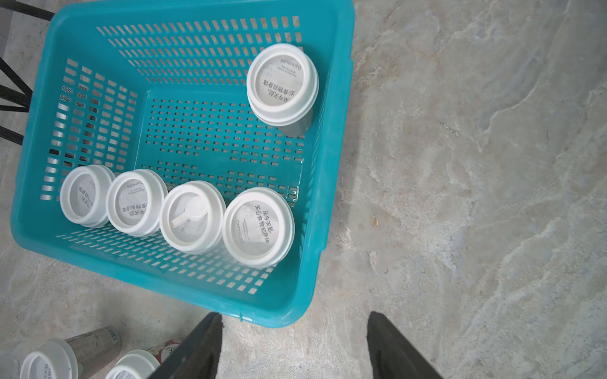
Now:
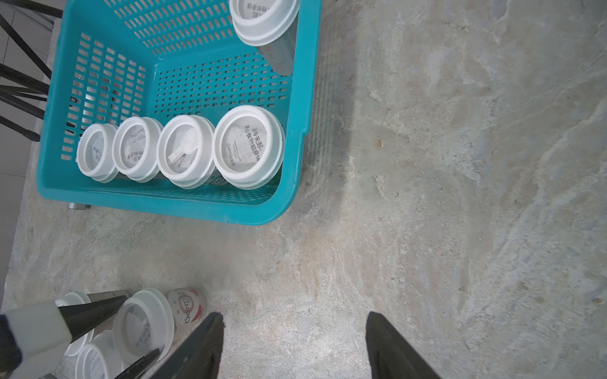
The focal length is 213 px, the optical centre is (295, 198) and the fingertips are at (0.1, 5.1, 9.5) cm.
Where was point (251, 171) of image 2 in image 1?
[261, 258]
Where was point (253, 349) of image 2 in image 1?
out of view
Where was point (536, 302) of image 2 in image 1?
[487, 376]
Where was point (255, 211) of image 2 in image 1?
[270, 315]
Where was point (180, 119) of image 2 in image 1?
[187, 187]
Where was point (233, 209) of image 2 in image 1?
[248, 309]
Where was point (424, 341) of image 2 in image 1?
out of view
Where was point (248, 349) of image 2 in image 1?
out of view
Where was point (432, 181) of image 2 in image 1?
[416, 264]
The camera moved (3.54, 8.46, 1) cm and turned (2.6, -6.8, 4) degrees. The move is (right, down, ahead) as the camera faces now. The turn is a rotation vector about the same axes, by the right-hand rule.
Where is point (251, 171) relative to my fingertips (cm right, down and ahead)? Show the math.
Same point in image 1: (261, 258)
Lens distortion: small
Without the rotation = (261, 258) rotated by (-2.6, 6.8, -4) degrees = (291, 269)
Shift in y = 269 − 171 = 98 px
Pixels from centre = 269 − 198 = 71 px
Depth = (focal length × move down − pixels from centre × move ahead) / shift = (213 × 8.46 − 71 × 1) / 98 = (1801.98 − 71) / 98 = 1730.98 / 98 = 17.7 cm
Right of the camera ≈ -3.6 cm
Down from the camera ≈ -2.1 cm
Offset = (right, down, depth) − fingertips = (-3.6, -2.1, 17.7) − (0.1, 5.1, 9.5) = (-3.7, -7.2, 8.2) cm
If I closed now, would that point be between the fingertips? no
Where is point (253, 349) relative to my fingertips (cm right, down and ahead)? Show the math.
Same point in image 1: out of view, so can't triangulate
Depth ≈ 25.8 cm
Right of the camera ≈ -5.0 cm
Down from the camera ≈ 17.0 cm
Offset = (right, down, depth) − fingertips = (-5.0, 17.0, 25.8) − (0.1, 5.1, 9.5) = (-5.1, 11.9, 16.3) cm
If I closed now, would that point be between the fingertips? no
